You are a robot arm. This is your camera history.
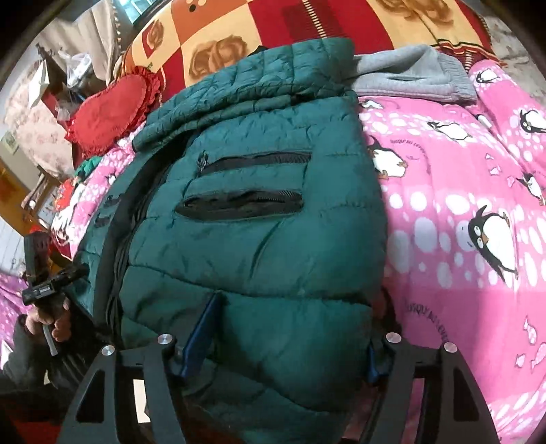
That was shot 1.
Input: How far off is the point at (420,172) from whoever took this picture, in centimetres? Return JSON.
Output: {"answer_cm": 12.7}
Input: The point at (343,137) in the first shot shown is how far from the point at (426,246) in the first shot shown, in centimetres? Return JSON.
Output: {"answer_cm": 9.7}
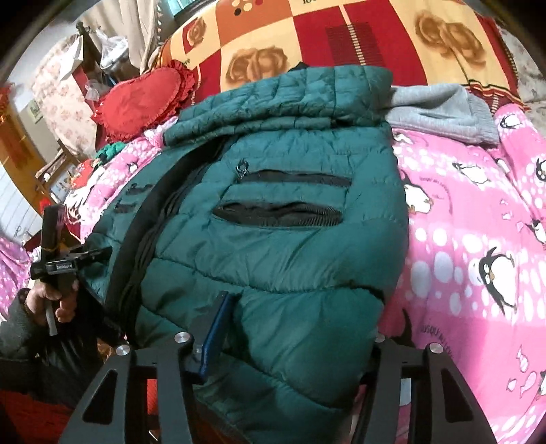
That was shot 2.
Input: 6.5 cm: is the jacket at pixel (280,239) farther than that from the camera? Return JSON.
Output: {"answer": true}
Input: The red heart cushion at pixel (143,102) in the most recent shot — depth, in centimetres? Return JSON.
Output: {"answer_cm": 54.2}
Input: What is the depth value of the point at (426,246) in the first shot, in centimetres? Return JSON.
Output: {"answer_cm": 10.2}
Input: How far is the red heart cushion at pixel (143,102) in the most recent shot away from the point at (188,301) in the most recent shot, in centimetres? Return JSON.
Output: {"answer_cm": 81.1}
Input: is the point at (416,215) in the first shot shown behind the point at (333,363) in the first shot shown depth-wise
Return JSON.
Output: {"answer": true}
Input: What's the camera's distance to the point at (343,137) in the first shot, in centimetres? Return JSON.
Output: {"answer_cm": 13.9}
